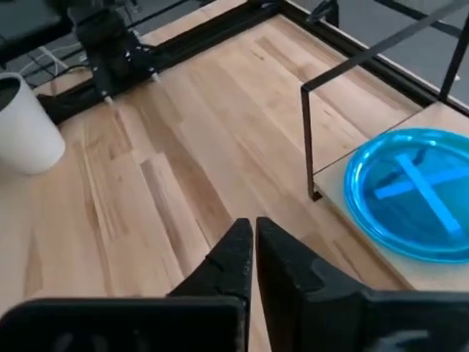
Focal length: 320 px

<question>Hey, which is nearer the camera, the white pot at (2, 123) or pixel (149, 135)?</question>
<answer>The white pot at (2, 123), it seems.</answer>
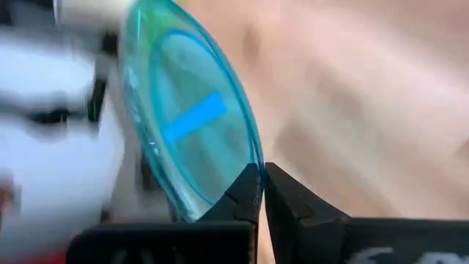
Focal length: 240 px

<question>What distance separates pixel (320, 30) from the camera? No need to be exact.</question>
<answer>8 inches or so.</answer>
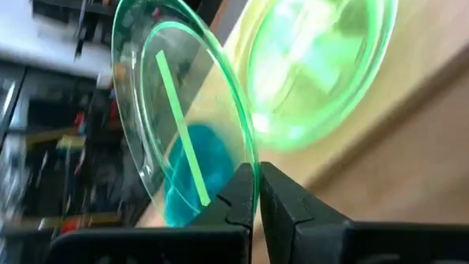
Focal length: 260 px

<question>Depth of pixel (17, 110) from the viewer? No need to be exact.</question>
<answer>It's roughly 120 inches from the lens.</answer>
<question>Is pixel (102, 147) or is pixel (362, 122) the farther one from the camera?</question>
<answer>pixel (102, 147)</answer>
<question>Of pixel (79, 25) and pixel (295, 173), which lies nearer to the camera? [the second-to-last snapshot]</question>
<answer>Pretty sure it's pixel (295, 173).</answer>
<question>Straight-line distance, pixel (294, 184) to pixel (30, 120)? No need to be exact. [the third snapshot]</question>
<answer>It comes to 153 inches.</answer>
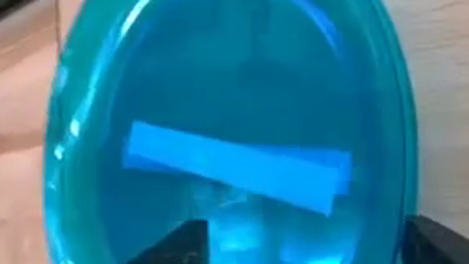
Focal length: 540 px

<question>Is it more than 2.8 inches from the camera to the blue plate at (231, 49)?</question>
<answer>Yes</answer>
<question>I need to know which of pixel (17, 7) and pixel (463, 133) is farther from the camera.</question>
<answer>Pixel (17, 7) is the farther one.</answer>
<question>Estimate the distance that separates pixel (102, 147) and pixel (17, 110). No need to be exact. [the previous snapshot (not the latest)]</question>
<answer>I'd say 41 inches.</answer>
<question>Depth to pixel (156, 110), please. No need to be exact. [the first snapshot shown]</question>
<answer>Close to 24 inches.</answer>
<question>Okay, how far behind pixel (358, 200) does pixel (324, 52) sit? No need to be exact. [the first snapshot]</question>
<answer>The gap is 10 inches.</answer>
